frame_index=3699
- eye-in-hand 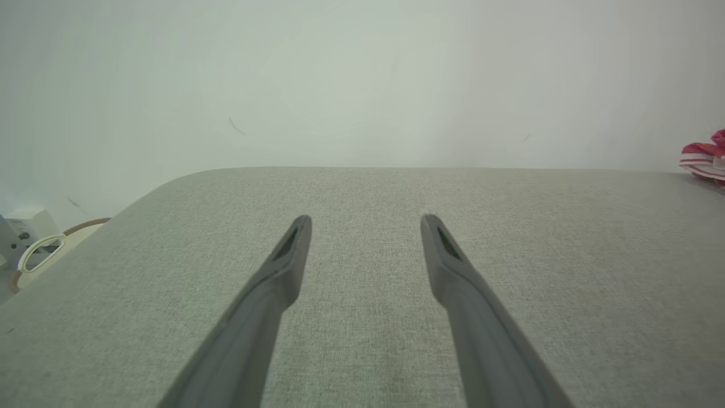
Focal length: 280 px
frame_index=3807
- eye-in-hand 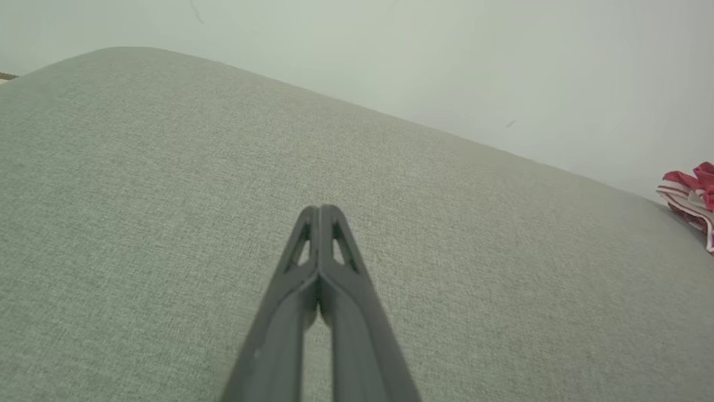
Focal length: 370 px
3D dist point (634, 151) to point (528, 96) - 0.224 m
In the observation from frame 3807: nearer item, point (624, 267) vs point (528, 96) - Point (624, 267)
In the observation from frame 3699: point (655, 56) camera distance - 0.449 m
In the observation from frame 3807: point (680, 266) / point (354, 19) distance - 0.504 m
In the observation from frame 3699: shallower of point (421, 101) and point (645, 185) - Point (645, 185)
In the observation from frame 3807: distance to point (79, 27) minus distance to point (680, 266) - 0.189 m
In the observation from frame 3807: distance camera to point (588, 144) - 0.680 m
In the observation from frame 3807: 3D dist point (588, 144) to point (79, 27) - 0.910 m
